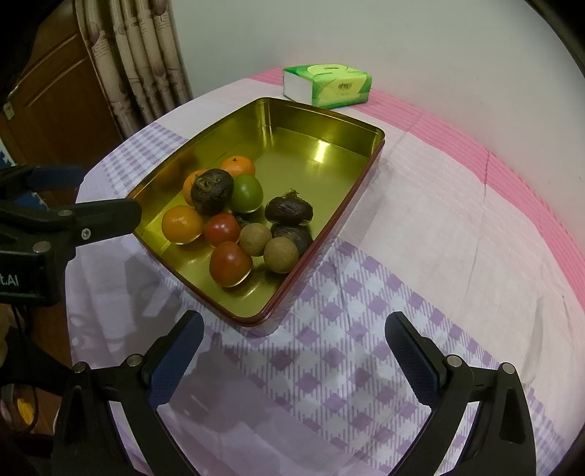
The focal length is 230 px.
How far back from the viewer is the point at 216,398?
0.435 feet

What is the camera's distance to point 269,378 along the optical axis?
14.2cm

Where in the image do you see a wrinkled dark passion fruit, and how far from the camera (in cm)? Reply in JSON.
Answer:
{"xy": [212, 190], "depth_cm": 16.6}

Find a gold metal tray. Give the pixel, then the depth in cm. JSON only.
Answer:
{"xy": [321, 135], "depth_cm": 26.3}

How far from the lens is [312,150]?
0.853ft

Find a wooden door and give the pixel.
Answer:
(58, 95)

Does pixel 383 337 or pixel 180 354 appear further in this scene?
pixel 383 337

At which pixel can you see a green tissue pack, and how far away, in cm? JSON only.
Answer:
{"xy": [327, 89], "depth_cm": 29.2}

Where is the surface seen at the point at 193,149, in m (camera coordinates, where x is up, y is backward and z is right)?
(0.108, -0.214, -0.109)

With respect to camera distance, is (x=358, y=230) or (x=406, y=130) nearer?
(x=358, y=230)

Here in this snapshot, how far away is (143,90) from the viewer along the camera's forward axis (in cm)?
68.1

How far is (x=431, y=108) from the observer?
1.096ft

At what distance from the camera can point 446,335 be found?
14.9 centimetres

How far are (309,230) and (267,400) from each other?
0.476ft

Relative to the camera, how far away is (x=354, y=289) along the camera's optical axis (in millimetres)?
174

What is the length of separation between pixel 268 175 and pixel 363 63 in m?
0.40

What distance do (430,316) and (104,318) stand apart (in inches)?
12.05

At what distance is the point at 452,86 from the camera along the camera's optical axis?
0.27 m

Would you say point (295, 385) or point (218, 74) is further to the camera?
point (218, 74)

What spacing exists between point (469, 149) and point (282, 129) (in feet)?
1.11

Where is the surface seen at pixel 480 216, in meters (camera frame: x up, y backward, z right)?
(0.041, -0.213, 0.241)
